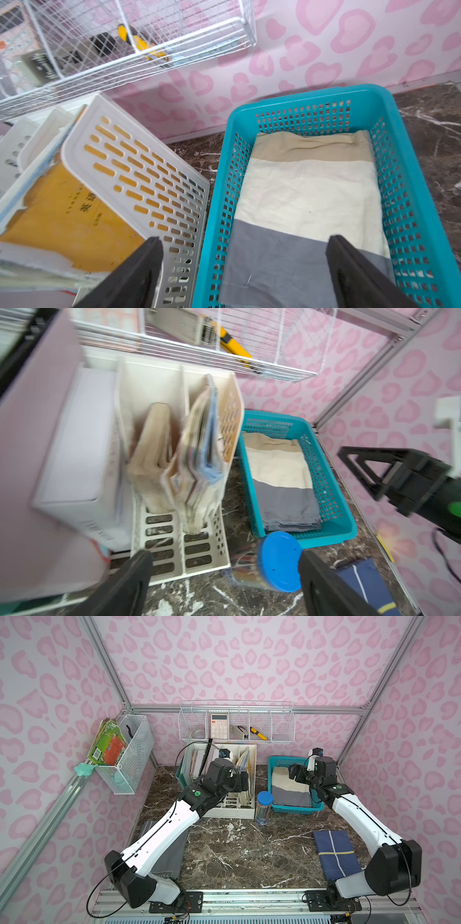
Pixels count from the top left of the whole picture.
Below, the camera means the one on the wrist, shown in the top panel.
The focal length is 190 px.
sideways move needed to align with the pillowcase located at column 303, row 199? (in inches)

3.7 in right.

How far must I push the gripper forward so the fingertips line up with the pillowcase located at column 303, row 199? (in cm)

16.0 cm.

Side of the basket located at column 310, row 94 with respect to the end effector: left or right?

Right.

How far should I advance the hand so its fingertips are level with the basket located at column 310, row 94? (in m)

0.264 m.

